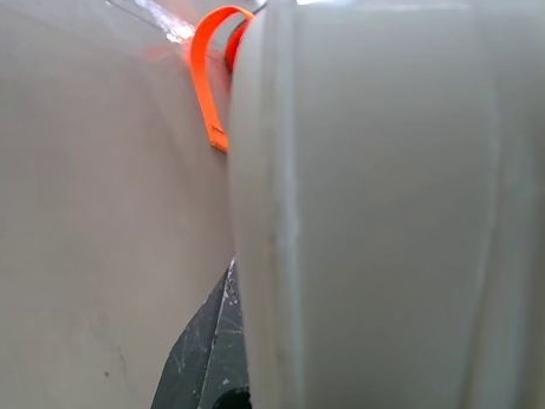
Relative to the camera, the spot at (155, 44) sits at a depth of 312 mm.
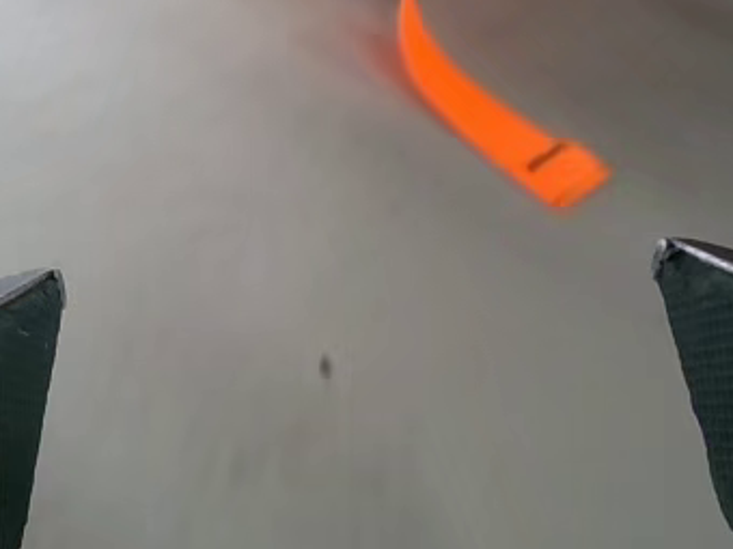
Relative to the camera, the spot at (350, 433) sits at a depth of 167 mm.
